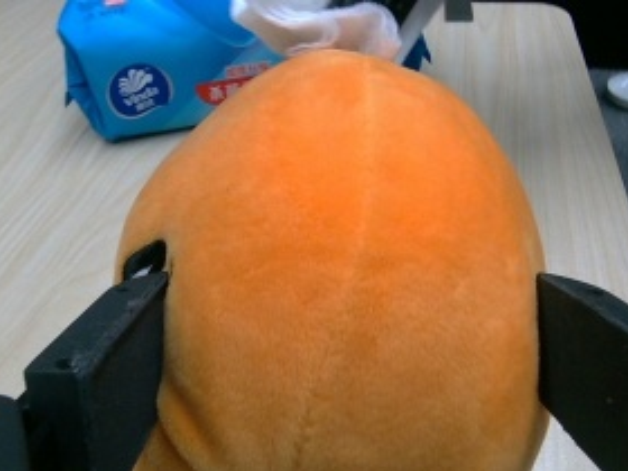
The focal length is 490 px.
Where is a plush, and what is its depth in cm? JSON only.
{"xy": [335, 209], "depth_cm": 7.4}
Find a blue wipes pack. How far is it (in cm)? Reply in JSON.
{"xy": [162, 57], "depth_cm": 26.2}
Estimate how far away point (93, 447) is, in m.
0.061
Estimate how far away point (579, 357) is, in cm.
7.6
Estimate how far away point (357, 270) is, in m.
0.070
